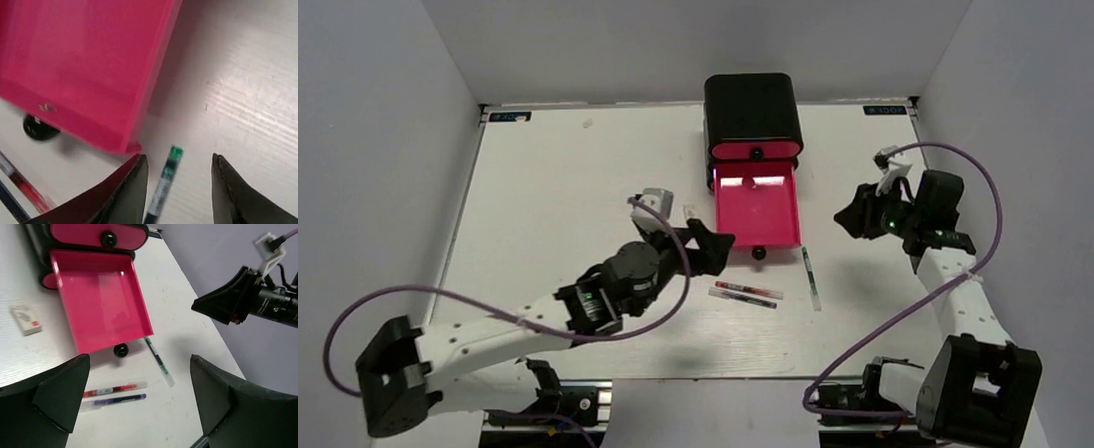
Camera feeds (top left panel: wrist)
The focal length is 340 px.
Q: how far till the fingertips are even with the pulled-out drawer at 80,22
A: ~6.5 in.
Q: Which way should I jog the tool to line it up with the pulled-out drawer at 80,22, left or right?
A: Left.
